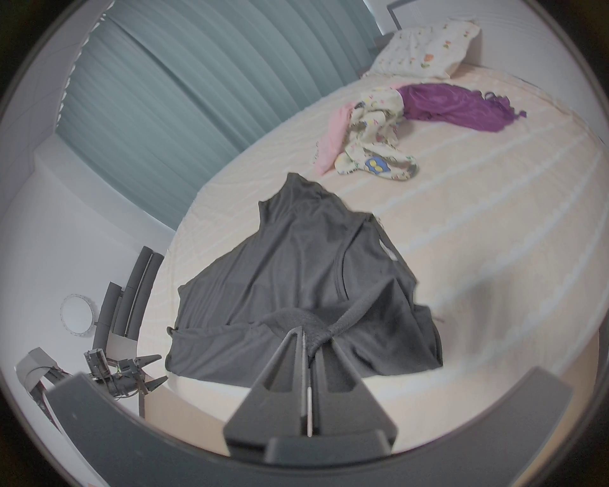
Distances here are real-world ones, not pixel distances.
straight-line distance the spot at 179,335 to the spot at 419,334: 50 centimetres
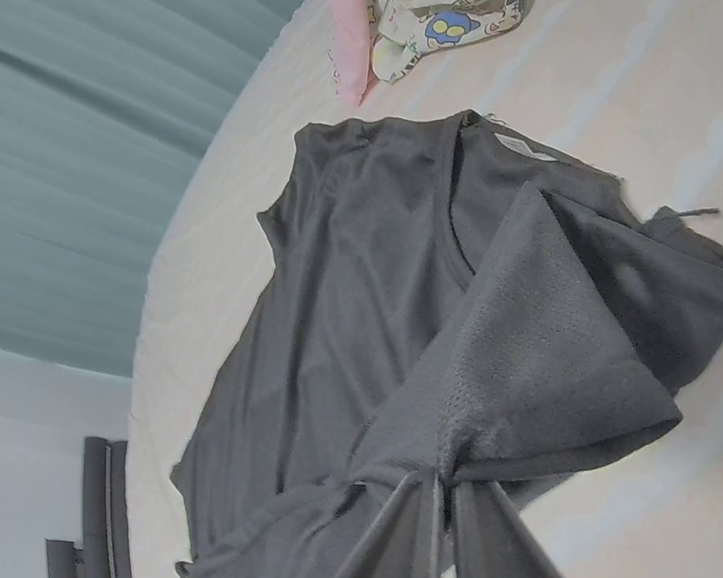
straight-line distance the spot at 563,29 to the spot at 116,315: 242 centimetres
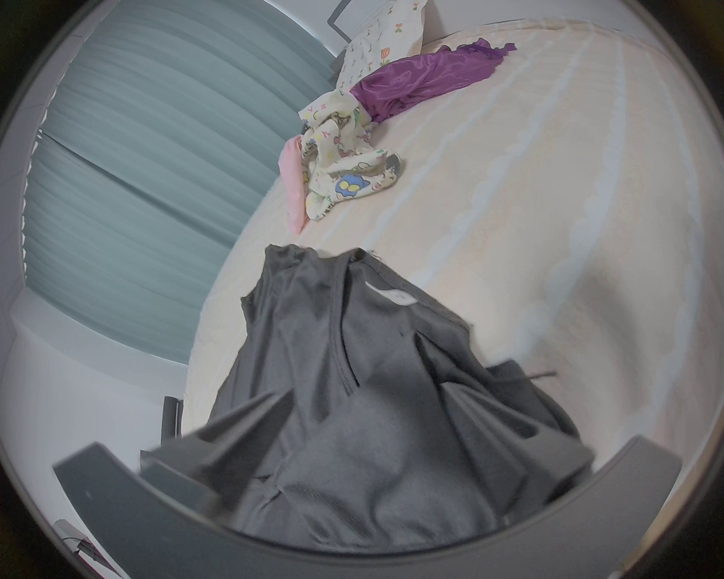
straight-line distance the spot at 300,184 to the spot at 483,158: 25 centimetres
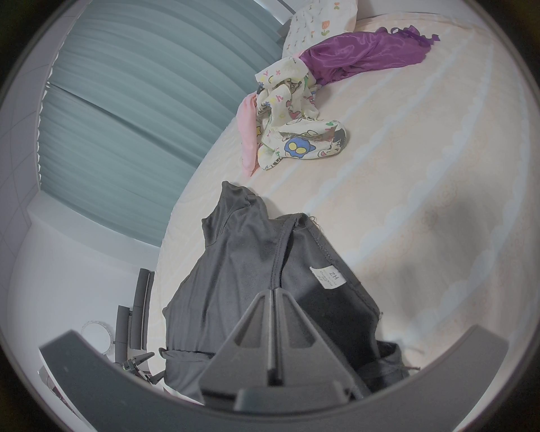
straight-line distance the spot at 319,227 to the spot at 328,137: 12 centimetres
